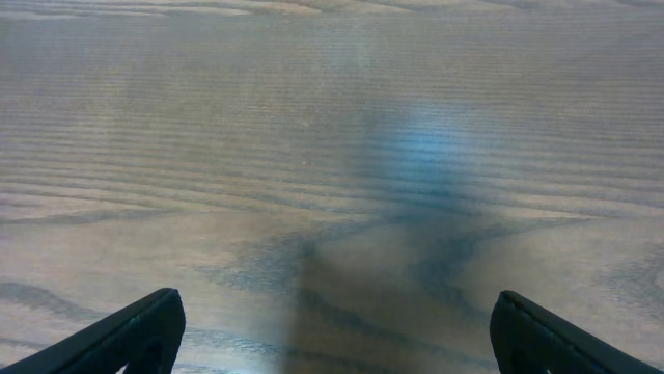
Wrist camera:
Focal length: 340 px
Is distance camera to the spot at x=188, y=347 smaller than 10 cm? Reply YES or NO.
Answer:
NO
How far does the spot at x=531, y=347 lie from the point of view of this shot? (Unit: cm) Tell me briefly.
Answer:
8 cm from the camera.
Depth-wise, which is further back, the spot at x=173, y=348 or the spot at x=469, y=276? Tell me briefly.
Answer:
Probably the spot at x=469, y=276.
Compute the depth of the spot at x=521, y=299 in camera coordinates. (Unit: cm) Tell me briefly.
Answer:
Estimated at 9 cm.
